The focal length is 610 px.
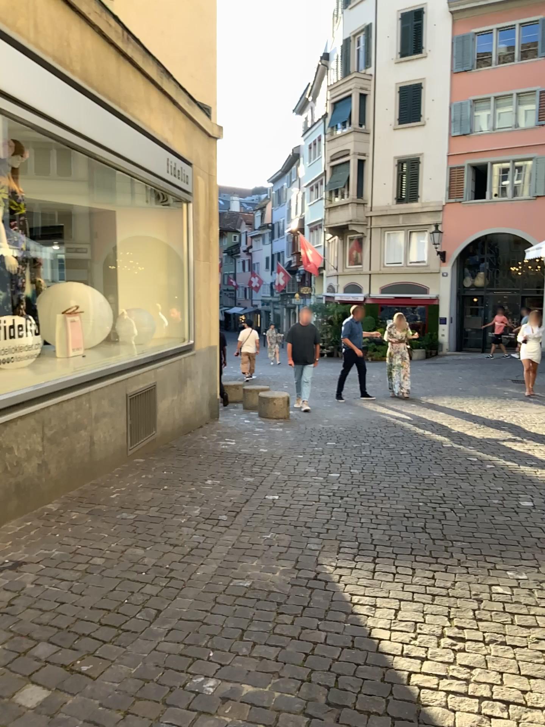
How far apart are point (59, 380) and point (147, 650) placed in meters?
2.47

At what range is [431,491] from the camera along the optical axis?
15.9 ft

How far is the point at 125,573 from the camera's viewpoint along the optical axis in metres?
3.19

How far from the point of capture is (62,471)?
452 cm

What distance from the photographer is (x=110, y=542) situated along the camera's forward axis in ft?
11.9

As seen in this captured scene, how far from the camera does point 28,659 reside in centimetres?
234

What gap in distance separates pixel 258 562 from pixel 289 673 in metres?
1.11

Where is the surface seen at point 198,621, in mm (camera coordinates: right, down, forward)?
(-327, 1197, 2725)

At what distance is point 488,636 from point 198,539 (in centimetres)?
178

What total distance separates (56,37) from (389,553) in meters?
4.18

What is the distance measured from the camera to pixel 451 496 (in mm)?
4703

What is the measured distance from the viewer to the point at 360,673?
7.72 ft

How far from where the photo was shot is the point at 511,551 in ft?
12.0

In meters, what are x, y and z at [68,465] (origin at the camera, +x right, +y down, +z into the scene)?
(-1.54, 0.83, 4.59)

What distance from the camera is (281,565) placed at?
340 centimetres

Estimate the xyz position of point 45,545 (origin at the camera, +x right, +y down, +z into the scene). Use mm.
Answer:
(-1301, 1092, 3492)
